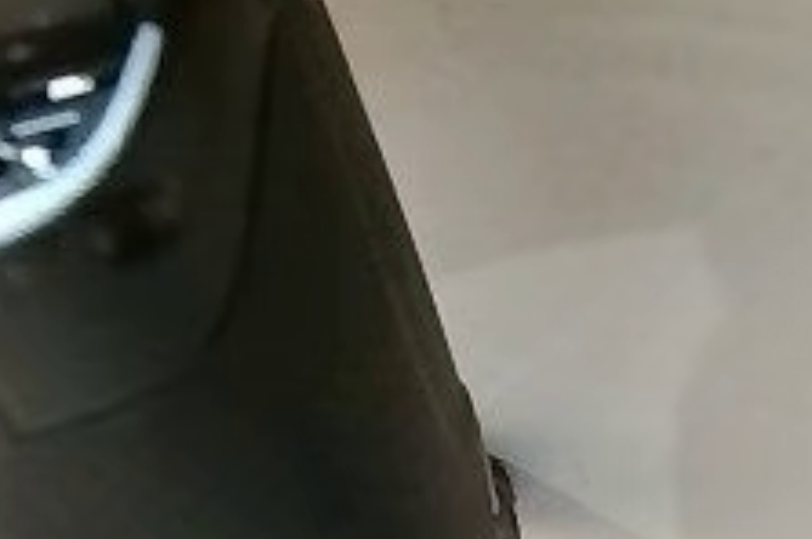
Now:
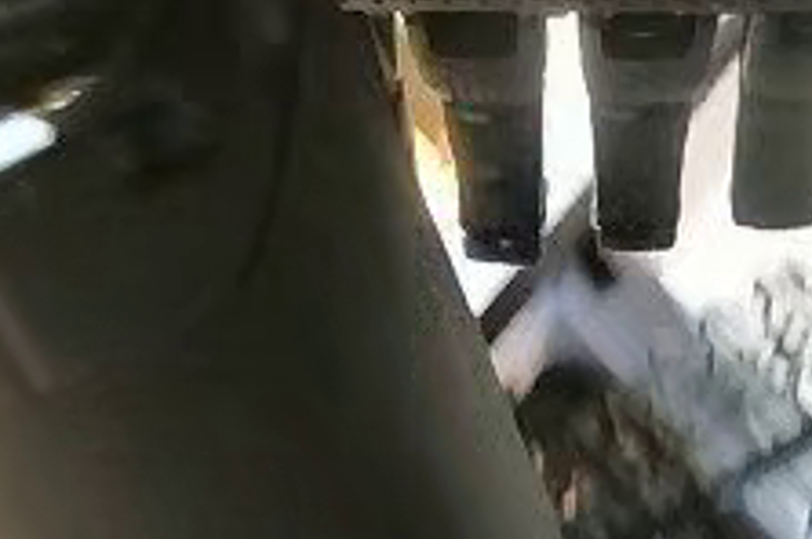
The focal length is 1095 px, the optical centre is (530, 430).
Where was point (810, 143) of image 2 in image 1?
moved
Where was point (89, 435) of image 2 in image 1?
on the gripper
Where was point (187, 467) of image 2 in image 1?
on the gripper
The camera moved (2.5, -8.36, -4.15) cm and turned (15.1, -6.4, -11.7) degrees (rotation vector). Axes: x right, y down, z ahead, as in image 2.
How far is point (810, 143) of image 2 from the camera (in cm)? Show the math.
In image 1: it moved, so can't triangulate
Estimated depth ≈ 13.6 cm
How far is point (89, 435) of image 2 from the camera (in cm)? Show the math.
In image 1: it moves with the camera, so can't triangulate
Estimated depth ≈ 5.3 cm
